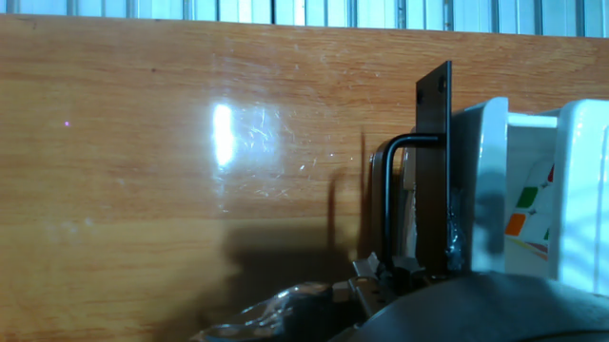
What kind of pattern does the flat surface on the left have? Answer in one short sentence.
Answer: It has a wood grain pattern.
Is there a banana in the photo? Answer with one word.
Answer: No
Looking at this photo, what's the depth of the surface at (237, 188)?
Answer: 358 millimeters
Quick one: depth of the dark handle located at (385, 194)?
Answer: 167 millimeters
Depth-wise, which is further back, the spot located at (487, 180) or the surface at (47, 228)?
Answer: the surface at (47, 228)
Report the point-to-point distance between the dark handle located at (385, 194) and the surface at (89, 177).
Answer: 268 millimeters
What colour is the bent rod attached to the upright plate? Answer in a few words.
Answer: Black.
